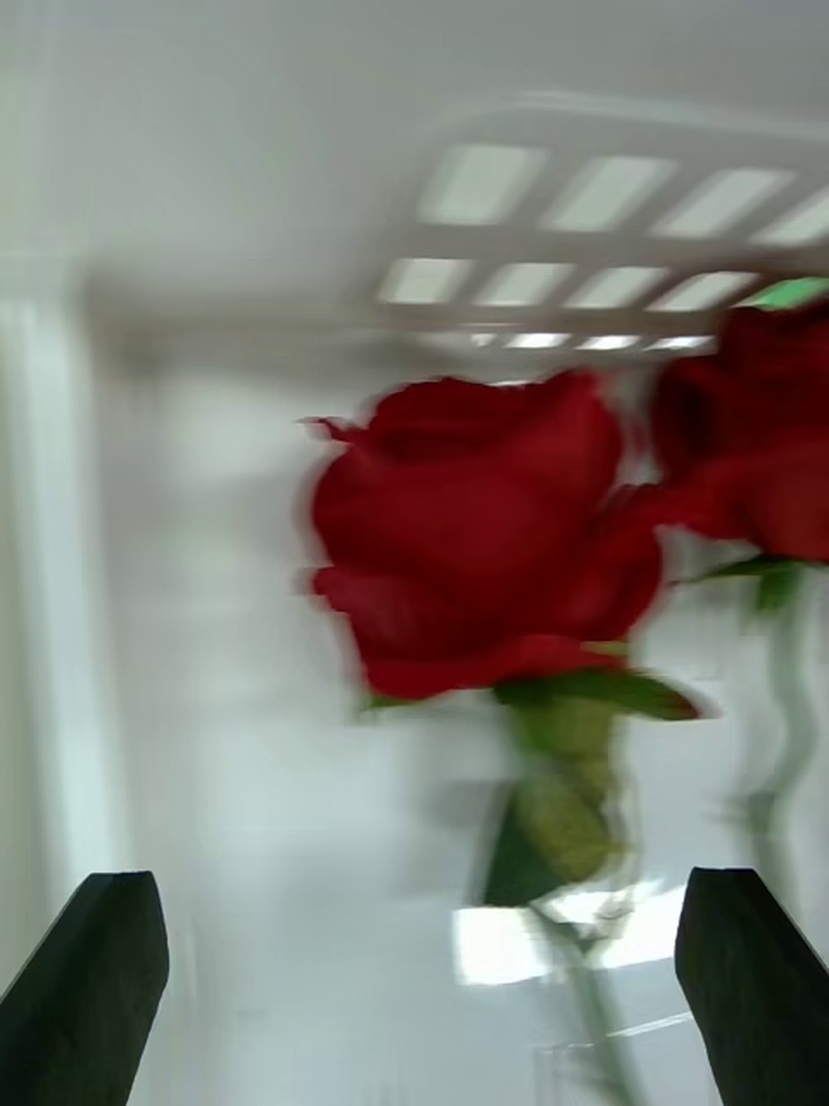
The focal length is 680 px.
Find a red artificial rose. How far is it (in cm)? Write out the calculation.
Position in the image: (750, 436)
Endpoints: (740, 310), (740, 538)
Size in pixels = 538 - 310 = 228 px
True size: about 5.5 cm
Distance = focal length * true size / size in pixels = 680 * 5.5 / 228 = 16.4 cm
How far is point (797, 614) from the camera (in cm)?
20.4
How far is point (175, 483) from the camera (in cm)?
16.9
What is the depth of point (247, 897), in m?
0.177
